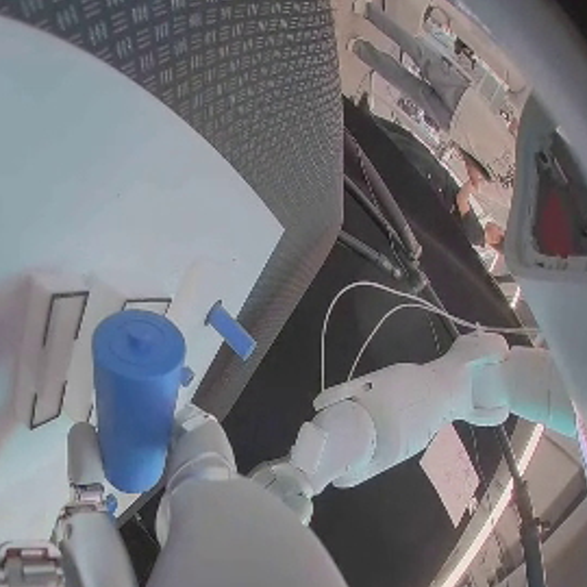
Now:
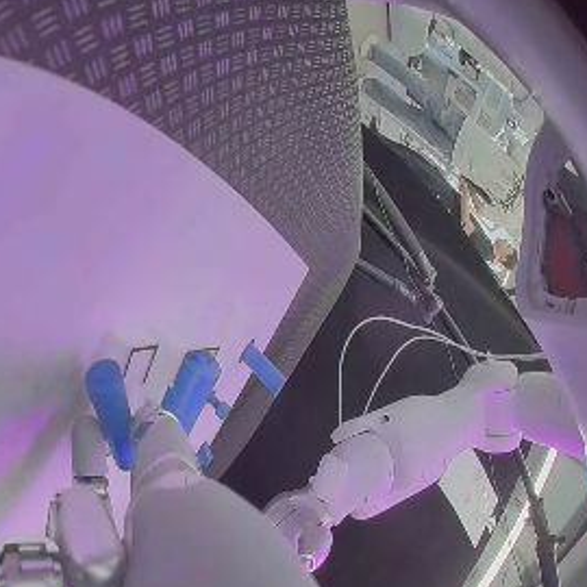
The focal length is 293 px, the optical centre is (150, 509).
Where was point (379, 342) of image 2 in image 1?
[363, 308]
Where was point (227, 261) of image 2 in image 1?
[186, 210]
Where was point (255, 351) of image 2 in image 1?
[224, 314]
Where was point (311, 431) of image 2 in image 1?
[290, 397]
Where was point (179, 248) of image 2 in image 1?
[125, 191]
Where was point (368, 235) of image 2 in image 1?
[351, 207]
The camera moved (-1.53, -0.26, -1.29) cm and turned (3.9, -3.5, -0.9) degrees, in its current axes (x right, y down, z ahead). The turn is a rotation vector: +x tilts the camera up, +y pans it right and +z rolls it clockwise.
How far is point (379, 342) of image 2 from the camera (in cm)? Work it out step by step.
Match in image 1: (363, 308)
Lens distortion: too large to triangulate
Depth ≈ 55.9 cm
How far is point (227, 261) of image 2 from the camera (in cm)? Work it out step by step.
Match in image 1: (186, 210)
Lens distortion: too large to triangulate
Depth ≈ 14.1 cm
